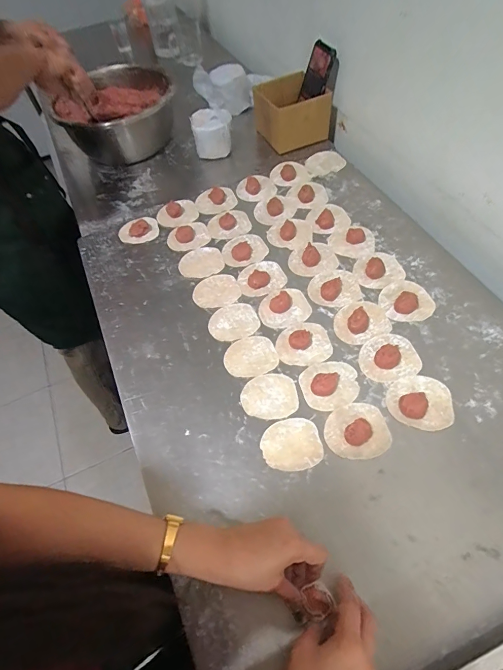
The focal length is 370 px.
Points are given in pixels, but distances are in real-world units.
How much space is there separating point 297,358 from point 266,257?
21.5cm

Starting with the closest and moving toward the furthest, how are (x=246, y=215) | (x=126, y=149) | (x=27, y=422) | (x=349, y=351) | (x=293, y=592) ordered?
(x=293, y=592) < (x=349, y=351) < (x=246, y=215) < (x=126, y=149) < (x=27, y=422)

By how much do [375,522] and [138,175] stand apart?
79.6 cm

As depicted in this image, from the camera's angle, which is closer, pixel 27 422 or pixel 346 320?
pixel 346 320

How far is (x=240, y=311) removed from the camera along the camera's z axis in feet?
2.050

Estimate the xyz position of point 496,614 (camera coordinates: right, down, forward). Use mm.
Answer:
(255, 291, 390)

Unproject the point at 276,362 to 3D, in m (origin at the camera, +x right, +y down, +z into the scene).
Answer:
(0.038, 0.042, 0.567)

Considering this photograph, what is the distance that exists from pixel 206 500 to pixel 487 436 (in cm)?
37.1

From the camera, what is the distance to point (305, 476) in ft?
1.569

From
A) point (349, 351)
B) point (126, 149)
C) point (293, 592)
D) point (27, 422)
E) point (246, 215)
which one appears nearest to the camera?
point (293, 592)

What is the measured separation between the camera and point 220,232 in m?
0.722

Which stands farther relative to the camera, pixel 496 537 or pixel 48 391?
pixel 48 391

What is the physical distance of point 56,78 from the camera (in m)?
0.612

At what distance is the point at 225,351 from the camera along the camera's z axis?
58.4 centimetres

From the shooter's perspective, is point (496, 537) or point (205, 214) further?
point (205, 214)

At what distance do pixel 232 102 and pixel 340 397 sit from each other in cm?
75.7

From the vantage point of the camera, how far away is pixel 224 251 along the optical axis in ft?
2.276

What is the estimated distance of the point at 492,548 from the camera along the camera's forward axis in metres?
0.419

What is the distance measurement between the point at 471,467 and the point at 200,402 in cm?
36.5

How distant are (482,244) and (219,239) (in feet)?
1.517

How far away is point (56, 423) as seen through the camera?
1.464 metres

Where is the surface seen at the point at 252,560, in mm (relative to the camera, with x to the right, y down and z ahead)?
(1, 222, 369)

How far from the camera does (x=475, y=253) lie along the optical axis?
64.6 centimetres
